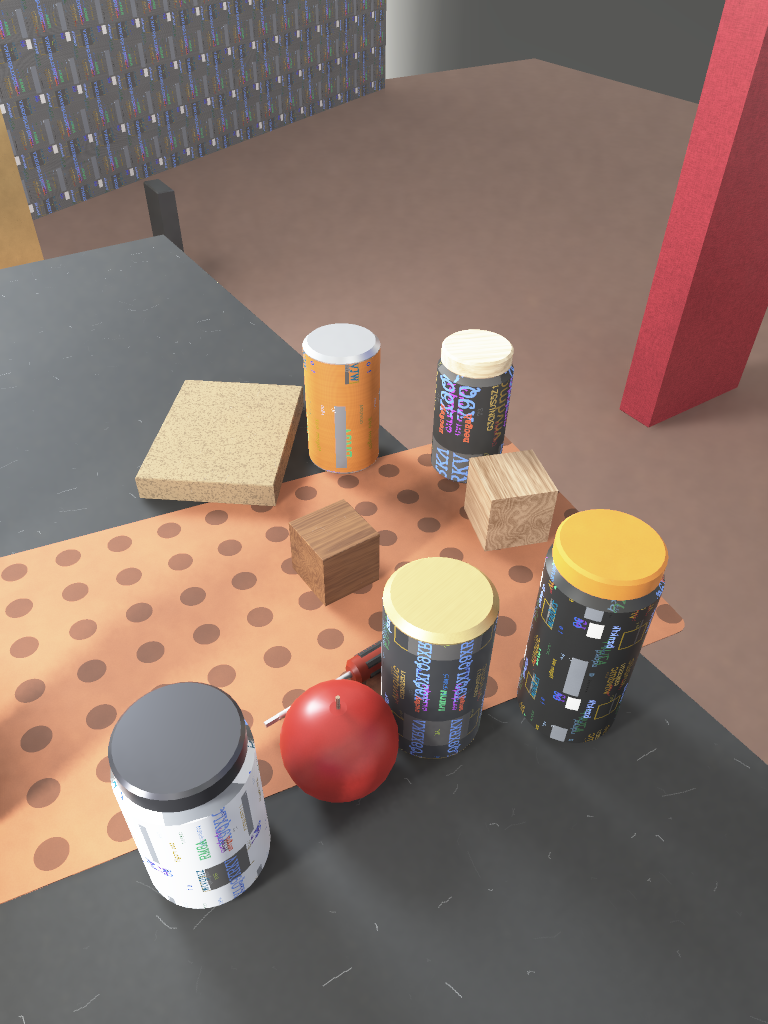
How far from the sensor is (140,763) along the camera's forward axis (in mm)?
352

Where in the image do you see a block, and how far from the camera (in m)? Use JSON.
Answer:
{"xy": [509, 499], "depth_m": 0.598}

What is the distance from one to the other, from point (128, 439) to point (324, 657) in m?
0.33

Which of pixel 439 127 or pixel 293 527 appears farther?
pixel 439 127

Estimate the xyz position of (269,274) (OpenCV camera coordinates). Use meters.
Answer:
(-0.430, -0.892, 2.872)

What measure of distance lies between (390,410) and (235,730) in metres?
1.88

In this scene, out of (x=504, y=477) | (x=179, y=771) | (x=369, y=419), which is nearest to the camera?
(x=179, y=771)

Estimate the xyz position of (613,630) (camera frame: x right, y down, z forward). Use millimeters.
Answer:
(125, 65, 418)

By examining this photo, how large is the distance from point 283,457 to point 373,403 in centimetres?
9.7

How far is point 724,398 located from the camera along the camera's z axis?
2275 mm

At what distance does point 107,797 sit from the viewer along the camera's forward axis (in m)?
0.47

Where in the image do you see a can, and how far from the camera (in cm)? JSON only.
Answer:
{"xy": [437, 653], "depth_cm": 41.3}

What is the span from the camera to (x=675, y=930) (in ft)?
1.36

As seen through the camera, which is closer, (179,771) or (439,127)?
(179,771)

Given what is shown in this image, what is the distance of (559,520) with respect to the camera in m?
0.66

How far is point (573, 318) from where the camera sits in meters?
2.64

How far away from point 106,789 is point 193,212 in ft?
10.79

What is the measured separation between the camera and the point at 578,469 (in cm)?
200.7

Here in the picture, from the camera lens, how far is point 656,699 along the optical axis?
0.53 metres
